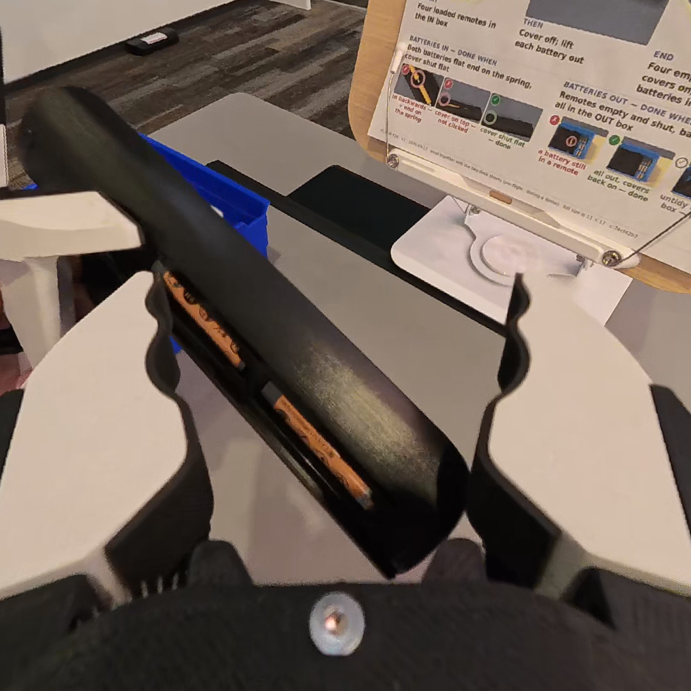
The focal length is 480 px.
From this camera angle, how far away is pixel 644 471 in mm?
73

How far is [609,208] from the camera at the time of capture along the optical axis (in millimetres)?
326

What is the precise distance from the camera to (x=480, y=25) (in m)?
0.33

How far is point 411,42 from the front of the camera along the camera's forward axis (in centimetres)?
36.4

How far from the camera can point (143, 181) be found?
134 millimetres

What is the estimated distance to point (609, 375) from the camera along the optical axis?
0.09 metres

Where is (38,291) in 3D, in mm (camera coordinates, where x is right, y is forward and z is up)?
(-91, 140, 17)

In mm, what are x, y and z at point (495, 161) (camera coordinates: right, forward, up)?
(118, 359, 146)

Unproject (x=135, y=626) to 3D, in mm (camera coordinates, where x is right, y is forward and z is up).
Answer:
(-22, 54, -29)

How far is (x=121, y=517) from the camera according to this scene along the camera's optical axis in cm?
6.8

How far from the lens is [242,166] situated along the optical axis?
635mm

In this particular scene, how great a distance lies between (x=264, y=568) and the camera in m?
0.35
